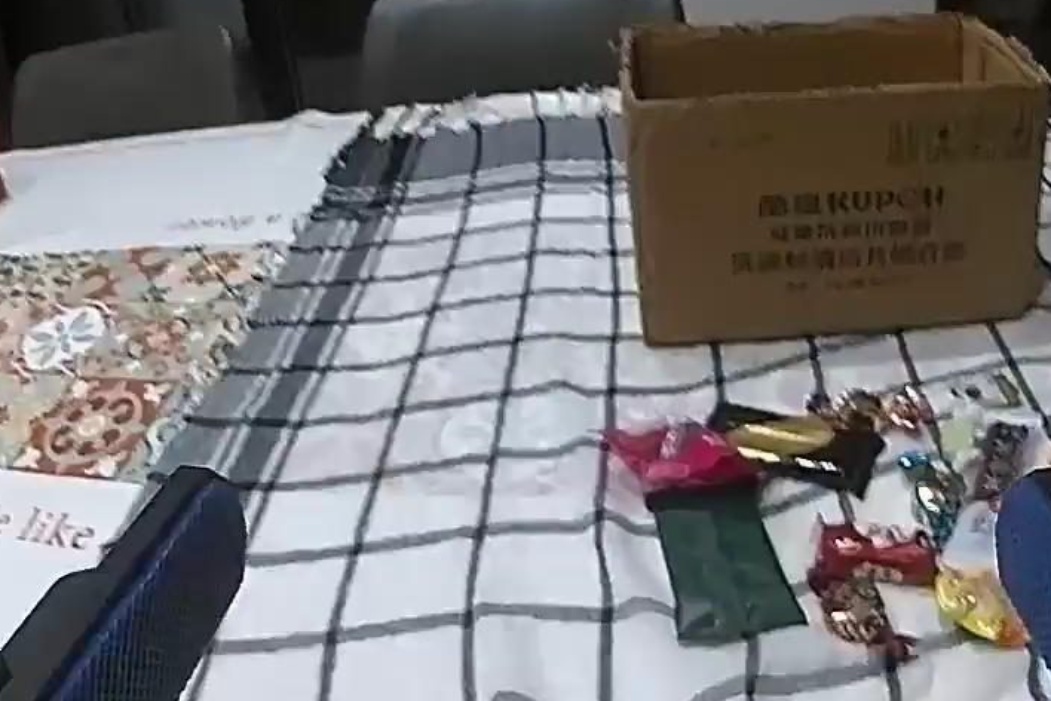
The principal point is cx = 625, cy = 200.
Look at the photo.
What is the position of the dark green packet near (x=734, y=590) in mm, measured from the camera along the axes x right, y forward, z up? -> (47, 354, -155)
